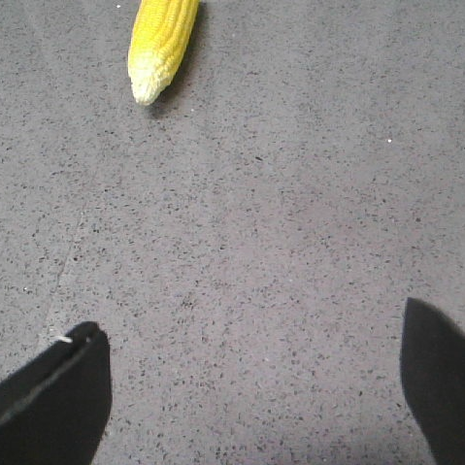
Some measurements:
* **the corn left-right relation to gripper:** Left
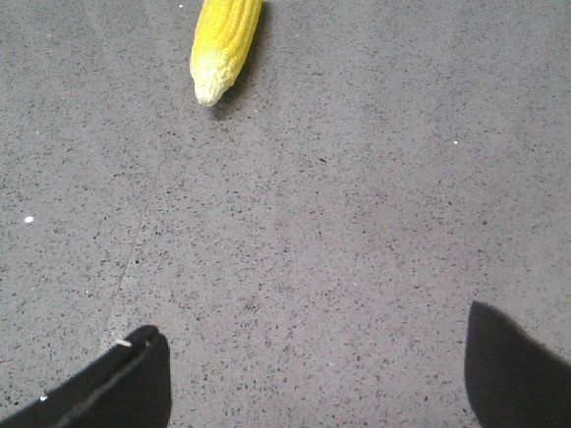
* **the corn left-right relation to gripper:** Left
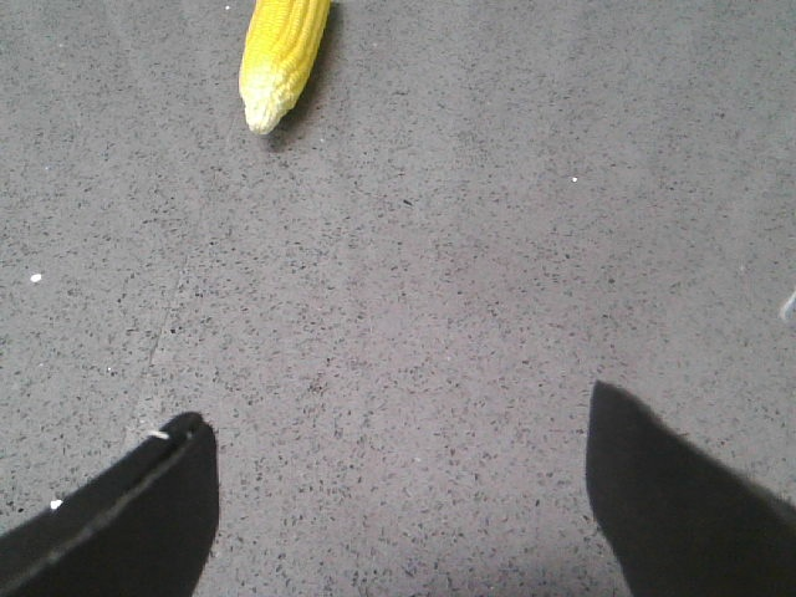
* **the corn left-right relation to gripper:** Left
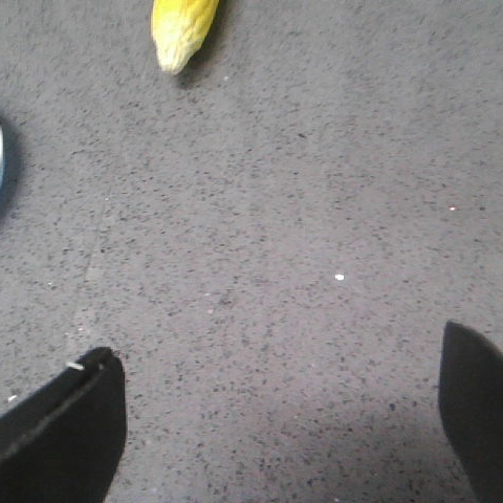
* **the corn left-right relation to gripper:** Left
